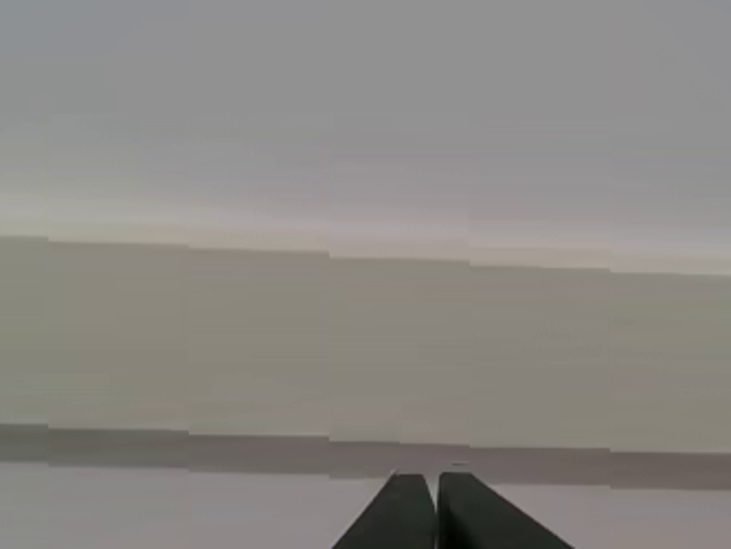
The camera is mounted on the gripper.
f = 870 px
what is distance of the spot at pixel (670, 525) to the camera 501 mm.
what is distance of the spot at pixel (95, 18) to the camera 418 mm.
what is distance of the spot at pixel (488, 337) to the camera 453 mm.
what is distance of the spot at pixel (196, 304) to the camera 435 mm.
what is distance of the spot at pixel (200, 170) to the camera 438 mm.
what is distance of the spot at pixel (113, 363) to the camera 440 mm.
